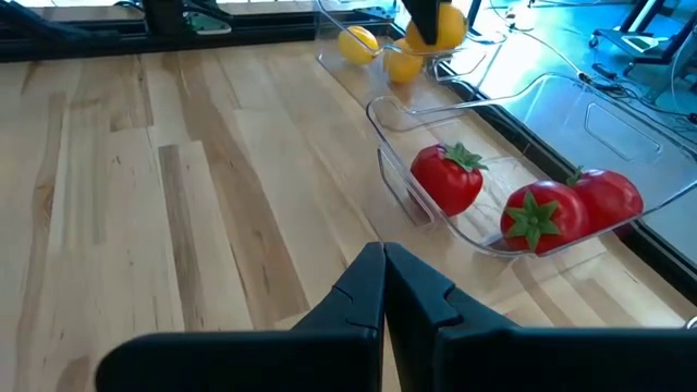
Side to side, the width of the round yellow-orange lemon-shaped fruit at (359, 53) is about 2.4in.
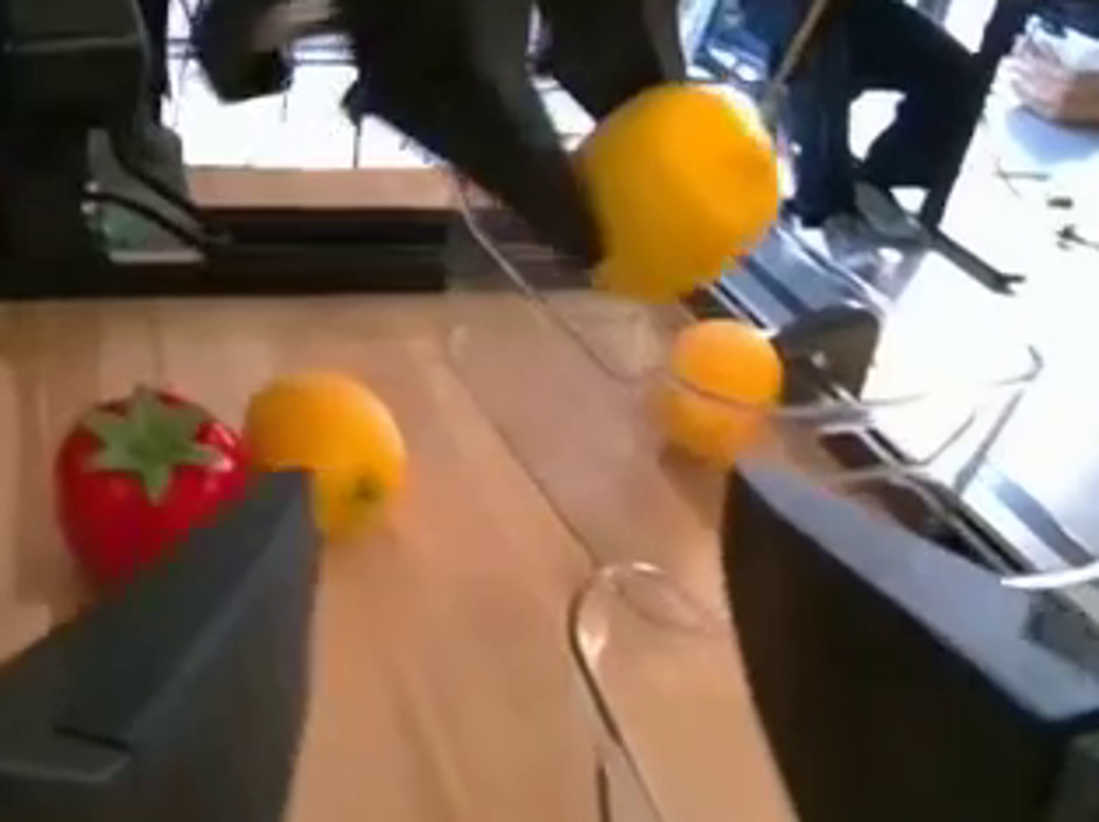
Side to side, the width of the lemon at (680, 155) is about 1.8in.
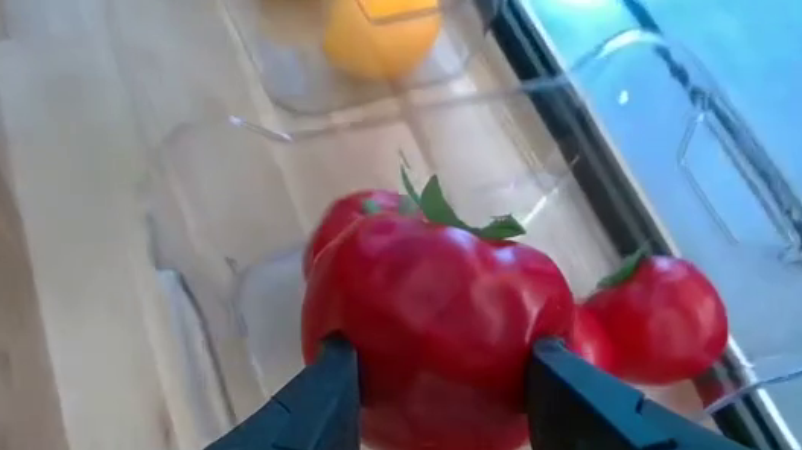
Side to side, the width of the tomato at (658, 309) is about 2.2in.
